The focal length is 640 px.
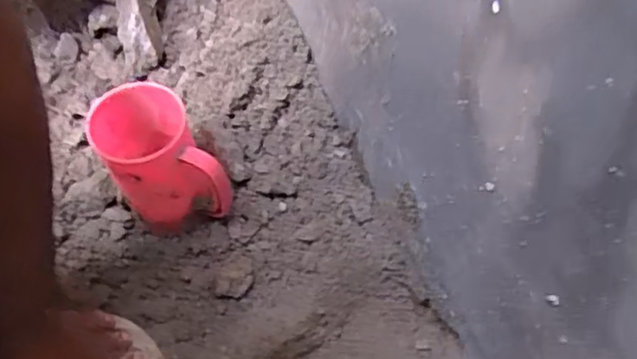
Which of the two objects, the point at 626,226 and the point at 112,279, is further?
the point at 112,279

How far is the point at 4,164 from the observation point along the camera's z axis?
35.3cm

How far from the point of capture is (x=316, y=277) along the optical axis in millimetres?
607

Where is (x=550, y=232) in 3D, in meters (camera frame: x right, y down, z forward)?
(0.129, 0.030, 0.355)

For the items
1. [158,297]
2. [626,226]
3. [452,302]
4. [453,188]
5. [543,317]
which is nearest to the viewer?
[626,226]

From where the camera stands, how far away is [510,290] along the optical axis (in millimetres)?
426

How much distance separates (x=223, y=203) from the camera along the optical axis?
23.12 inches

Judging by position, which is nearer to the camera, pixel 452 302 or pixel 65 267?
pixel 452 302

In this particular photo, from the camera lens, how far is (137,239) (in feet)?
2.077

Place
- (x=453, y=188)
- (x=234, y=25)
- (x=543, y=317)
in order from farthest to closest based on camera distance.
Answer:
1. (x=234, y=25)
2. (x=453, y=188)
3. (x=543, y=317)

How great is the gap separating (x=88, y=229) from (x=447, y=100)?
398mm

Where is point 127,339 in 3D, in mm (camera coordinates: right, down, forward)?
(-165, 138, 552)

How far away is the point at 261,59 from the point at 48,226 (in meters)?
0.262

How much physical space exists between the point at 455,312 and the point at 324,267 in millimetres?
133

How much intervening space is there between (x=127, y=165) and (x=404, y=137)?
0.737 ft

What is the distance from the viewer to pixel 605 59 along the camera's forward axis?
0.260 metres

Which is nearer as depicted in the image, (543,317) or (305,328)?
(543,317)

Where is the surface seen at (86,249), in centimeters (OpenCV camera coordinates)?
(-22.7, 6.8, 62.4)

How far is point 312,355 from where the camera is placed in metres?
0.627

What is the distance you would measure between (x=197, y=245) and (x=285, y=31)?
22.4cm

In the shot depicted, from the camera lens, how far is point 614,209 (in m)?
0.294

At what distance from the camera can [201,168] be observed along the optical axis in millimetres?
541

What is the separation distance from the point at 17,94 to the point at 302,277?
329 mm
